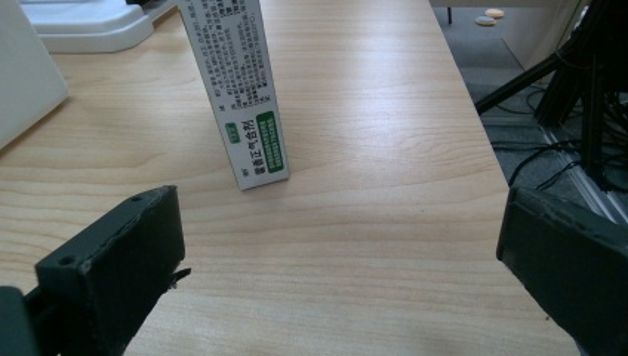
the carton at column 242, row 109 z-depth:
139 millimetres.
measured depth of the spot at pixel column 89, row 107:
241 millimetres.
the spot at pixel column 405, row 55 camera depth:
281 millimetres.
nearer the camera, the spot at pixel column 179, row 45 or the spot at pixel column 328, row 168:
The spot at pixel column 328, row 168.
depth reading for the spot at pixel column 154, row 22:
375 millimetres.
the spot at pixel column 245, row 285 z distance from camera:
132 millimetres.
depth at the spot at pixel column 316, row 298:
126 millimetres.
